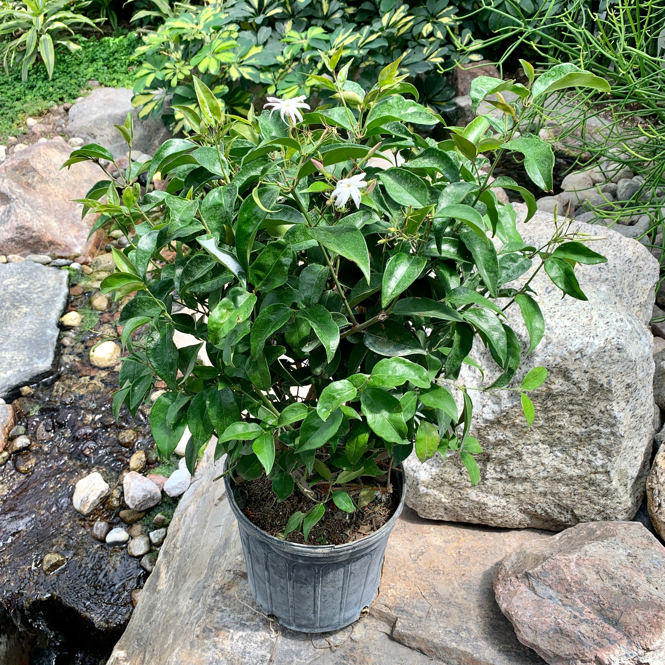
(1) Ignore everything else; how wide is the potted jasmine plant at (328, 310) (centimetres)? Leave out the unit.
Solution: 53.4
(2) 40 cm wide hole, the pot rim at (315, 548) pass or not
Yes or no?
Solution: Yes.
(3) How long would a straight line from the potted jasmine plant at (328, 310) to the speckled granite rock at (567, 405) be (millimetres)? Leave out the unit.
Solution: 440
